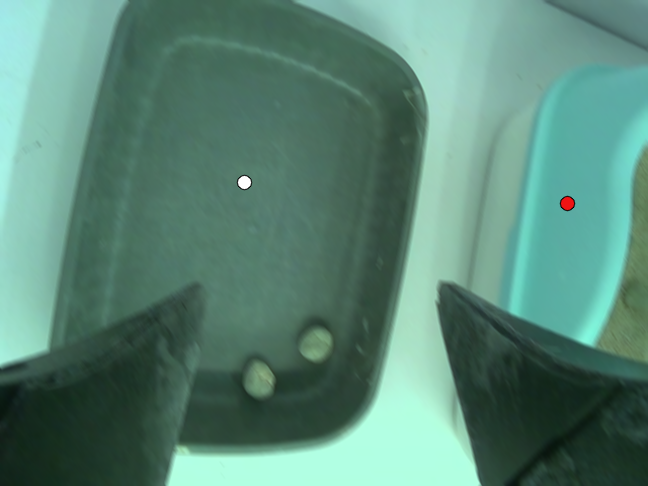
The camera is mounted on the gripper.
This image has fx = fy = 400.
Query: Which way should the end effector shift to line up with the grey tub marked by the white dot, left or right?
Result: left
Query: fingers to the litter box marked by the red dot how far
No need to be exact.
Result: 11in
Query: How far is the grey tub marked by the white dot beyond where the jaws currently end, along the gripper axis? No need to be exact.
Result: 8in
